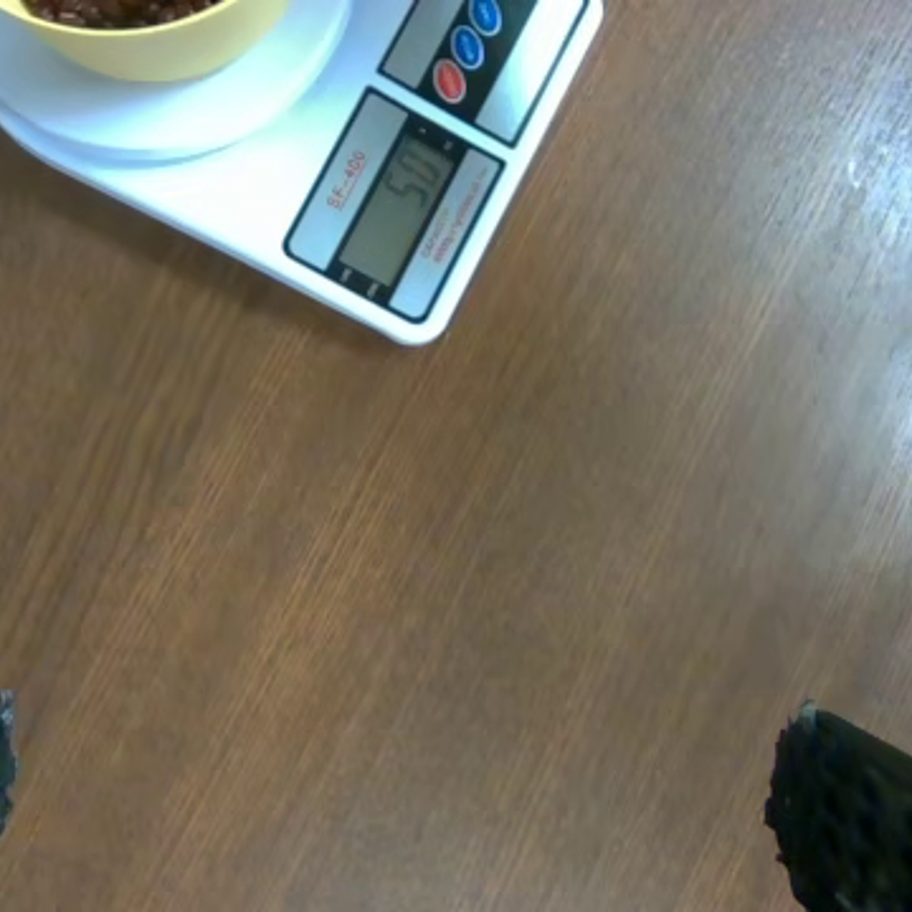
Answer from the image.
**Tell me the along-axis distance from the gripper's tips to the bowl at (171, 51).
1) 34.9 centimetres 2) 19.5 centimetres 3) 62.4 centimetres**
2

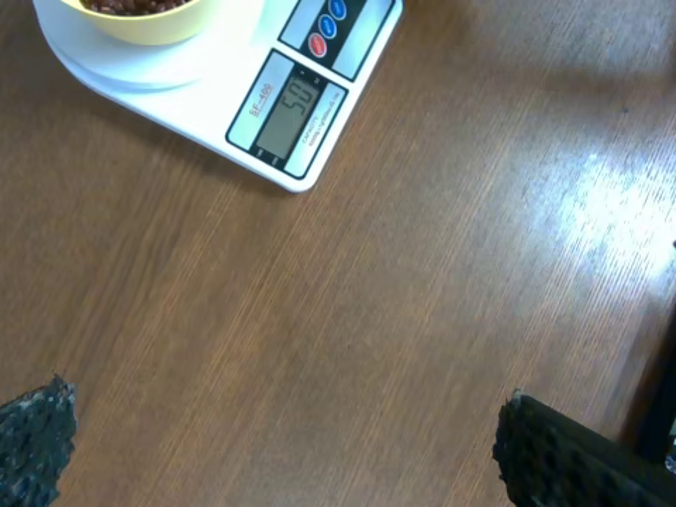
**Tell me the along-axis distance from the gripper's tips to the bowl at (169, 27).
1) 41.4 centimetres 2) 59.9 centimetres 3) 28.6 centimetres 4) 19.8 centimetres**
4

